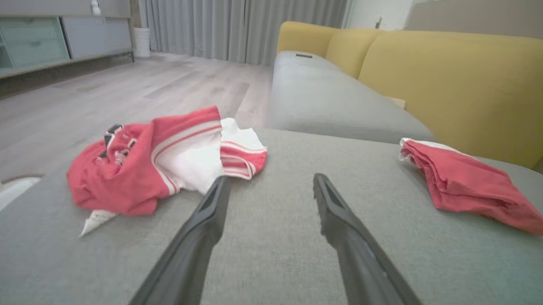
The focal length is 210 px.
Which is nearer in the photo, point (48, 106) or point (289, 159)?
point (289, 159)

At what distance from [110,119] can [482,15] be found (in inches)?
82.29

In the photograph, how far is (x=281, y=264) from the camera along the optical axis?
0.662 feet

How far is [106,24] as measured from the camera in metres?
2.116

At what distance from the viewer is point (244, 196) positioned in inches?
10.66

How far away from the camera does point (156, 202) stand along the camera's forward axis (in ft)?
0.813

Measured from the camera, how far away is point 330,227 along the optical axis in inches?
3.18

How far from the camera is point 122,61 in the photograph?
2650mm

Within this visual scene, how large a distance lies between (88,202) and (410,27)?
209.5 centimetres

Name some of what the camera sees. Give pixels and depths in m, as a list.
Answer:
- crumpled garment (167,158): 0.273 m
- folded garment (465,184): 0.276 m
- low cabinet (45,46): 1.537 m

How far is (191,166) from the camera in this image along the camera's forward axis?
0.839 feet

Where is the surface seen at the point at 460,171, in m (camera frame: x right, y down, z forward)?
(0.277, 0.027, 0.299)

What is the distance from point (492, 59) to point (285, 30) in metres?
2.496

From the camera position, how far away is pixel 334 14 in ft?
11.071

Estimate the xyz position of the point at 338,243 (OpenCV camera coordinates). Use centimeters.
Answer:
(2.5, 3.4, 7.8)

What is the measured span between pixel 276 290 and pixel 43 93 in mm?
2206

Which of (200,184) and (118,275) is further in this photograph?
(200,184)
